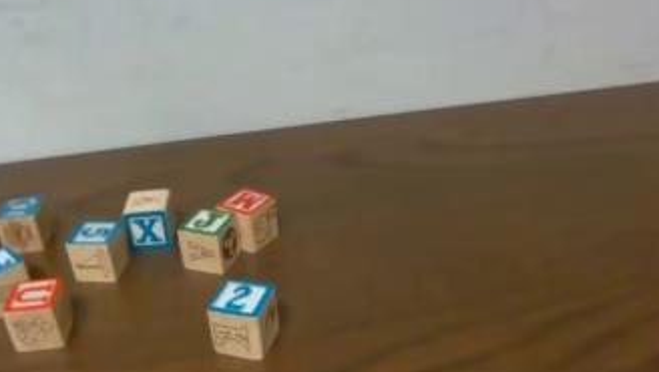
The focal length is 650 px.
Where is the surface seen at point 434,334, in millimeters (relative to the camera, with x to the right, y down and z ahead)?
(56, 81, 361)

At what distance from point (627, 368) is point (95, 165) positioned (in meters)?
0.446

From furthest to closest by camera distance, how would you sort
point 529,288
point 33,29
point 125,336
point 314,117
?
point 314,117, point 33,29, point 529,288, point 125,336

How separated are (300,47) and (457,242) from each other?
9.84 inches

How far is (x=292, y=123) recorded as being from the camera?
2.059ft

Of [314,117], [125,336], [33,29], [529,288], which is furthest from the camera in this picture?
[314,117]

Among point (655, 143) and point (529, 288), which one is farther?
point (655, 143)

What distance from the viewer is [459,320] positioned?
0.371 meters

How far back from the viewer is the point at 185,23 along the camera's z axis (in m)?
0.569

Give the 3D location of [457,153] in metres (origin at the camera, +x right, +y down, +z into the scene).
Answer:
(0.102, -0.025, 0.555)

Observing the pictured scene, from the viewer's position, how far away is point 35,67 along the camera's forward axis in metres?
0.561

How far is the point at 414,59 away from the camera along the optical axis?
0.620 m

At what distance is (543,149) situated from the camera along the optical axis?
1.818 ft

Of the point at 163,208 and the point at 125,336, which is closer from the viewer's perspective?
the point at 125,336

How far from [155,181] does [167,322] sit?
0.192 metres

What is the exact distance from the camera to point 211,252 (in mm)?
413

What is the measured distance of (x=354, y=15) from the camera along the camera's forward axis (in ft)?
1.942

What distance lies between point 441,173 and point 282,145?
0.147 meters

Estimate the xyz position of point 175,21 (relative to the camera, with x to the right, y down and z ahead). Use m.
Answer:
(-0.135, -0.144, 0.567)

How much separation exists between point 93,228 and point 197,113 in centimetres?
21.7

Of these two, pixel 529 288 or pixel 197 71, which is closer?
pixel 529 288

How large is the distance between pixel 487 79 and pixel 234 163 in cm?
25.4

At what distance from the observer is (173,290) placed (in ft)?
1.326
